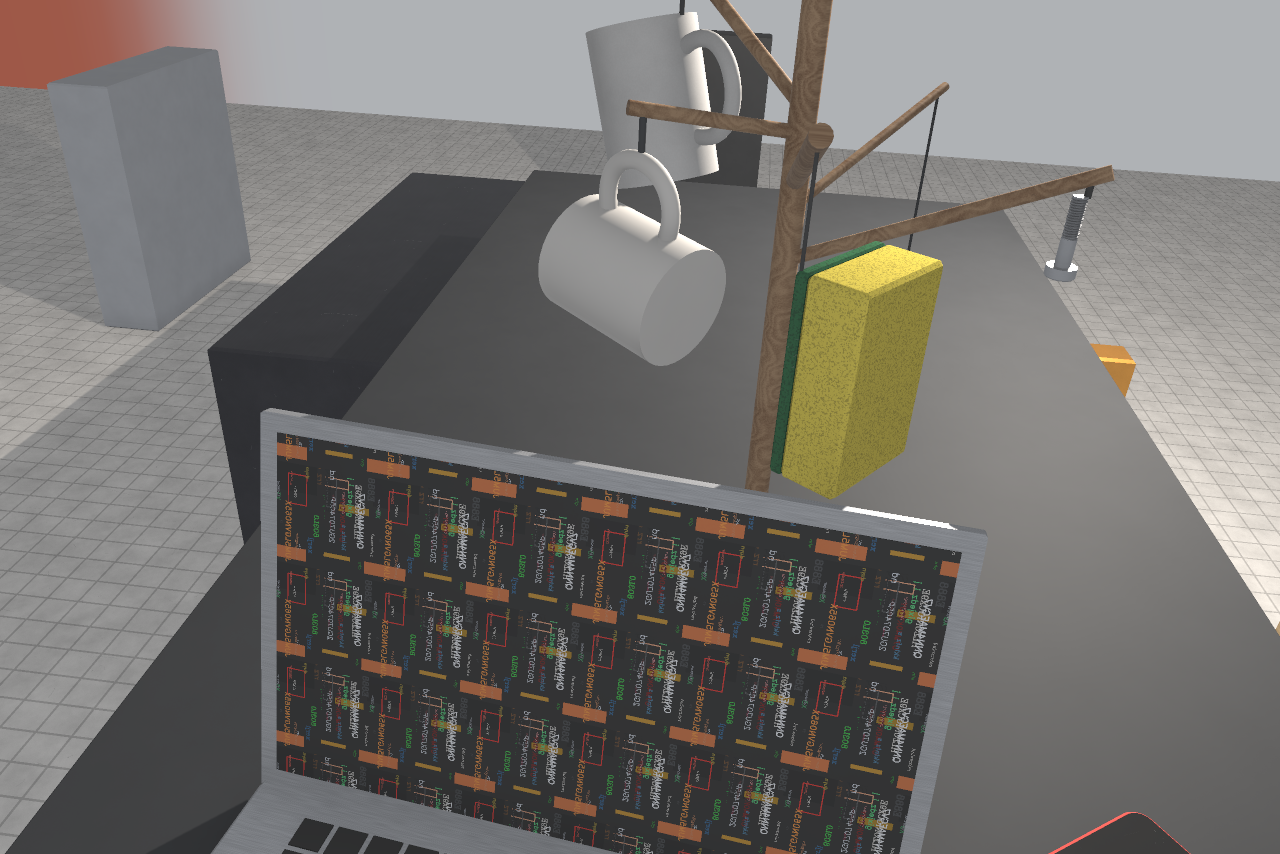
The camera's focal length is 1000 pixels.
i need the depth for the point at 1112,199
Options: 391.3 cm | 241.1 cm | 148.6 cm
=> 391.3 cm
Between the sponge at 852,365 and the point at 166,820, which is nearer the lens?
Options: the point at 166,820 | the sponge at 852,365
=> the sponge at 852,365
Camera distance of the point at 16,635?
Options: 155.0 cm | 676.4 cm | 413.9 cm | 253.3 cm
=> 155.0 cm
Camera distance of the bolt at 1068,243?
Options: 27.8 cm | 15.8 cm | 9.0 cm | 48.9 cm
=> 48.9 cm
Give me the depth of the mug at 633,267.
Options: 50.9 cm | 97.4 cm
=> 50.9 cm
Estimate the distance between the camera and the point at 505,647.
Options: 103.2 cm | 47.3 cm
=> 47.3 cm
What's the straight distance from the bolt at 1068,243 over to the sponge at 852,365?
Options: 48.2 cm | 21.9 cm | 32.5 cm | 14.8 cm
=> 14.8 cm
